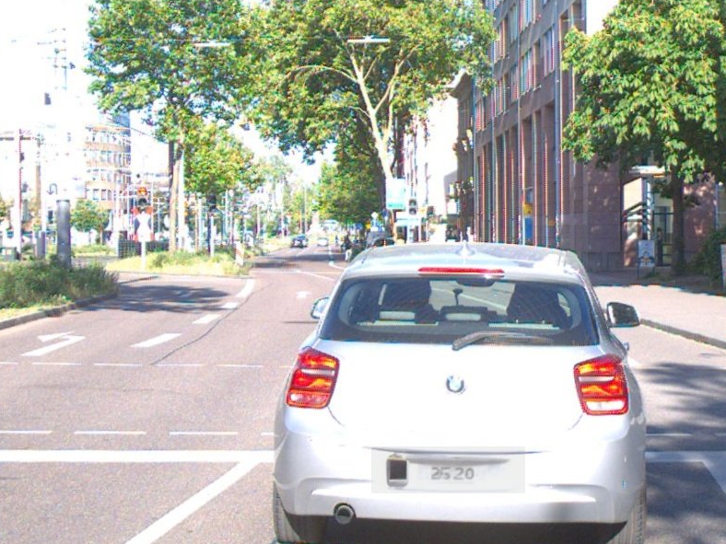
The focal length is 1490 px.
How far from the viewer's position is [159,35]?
57.9m

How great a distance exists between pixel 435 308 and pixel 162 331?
15.0 metres

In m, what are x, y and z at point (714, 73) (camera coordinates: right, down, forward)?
(8.36, -4.51, 34.74)

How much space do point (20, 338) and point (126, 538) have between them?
46.3 feet

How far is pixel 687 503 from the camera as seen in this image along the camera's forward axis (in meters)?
8.36

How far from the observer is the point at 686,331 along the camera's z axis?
2352 centimetres

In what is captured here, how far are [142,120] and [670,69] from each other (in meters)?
33.0

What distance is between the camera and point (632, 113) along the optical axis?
35887 millimetres

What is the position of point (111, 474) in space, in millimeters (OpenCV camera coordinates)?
(-1530, 1186, 9339)

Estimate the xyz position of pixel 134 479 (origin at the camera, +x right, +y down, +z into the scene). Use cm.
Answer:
(-138, 120, 924)

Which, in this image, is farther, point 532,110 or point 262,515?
point 532,110

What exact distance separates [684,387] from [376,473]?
9106 millimetres

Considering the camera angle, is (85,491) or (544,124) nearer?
(85,491)

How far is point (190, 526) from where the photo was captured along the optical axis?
300 inches

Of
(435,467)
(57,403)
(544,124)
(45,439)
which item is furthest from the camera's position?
(544,124)

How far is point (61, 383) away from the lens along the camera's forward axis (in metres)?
15.1

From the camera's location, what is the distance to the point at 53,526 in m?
7.65

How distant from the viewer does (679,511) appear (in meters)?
8.12

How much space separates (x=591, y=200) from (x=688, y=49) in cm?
2221

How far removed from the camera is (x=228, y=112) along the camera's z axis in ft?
204

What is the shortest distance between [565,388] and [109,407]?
7.41 meters

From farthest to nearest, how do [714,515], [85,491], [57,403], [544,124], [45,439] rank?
[544,124]
[57,403]
[45,439]
[85,491]
[714,515]
